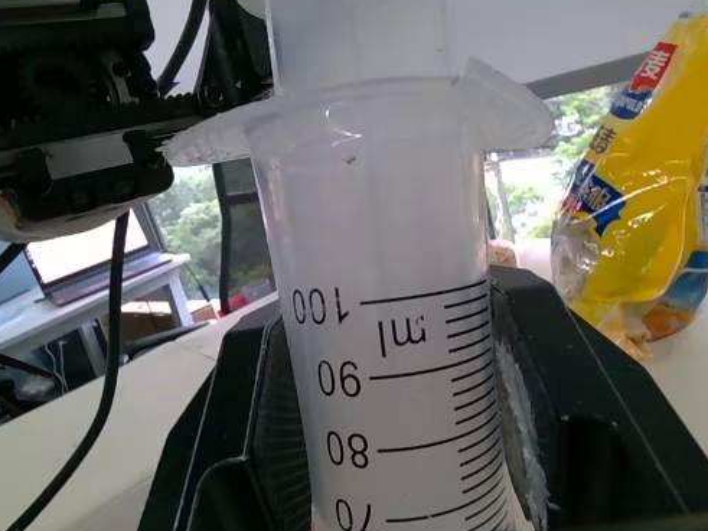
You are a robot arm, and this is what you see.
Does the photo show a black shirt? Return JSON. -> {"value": false}
From the surface at column 90, row 211, how far is the surface at column 416, row 360 (inches)? Return JSON. -> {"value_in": 3.7}
Depth to the syringe at column 392, row 360, please. Use inches. Return JSON. -> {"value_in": 2.9}
